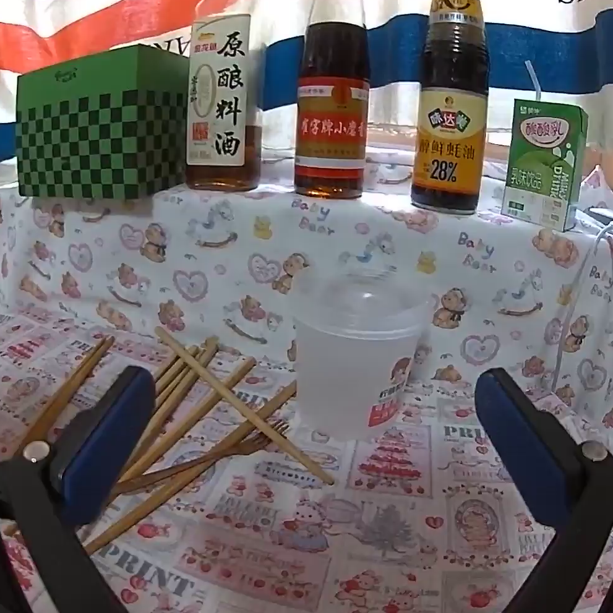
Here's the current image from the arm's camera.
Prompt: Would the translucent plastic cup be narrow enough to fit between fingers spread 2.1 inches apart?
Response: No.

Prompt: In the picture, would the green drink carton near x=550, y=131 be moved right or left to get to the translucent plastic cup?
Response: Left.

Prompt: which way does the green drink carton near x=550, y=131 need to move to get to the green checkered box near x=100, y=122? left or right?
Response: Left.

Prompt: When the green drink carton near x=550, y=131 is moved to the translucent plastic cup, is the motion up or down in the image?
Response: Down.

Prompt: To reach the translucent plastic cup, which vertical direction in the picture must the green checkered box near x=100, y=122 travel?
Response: Down.

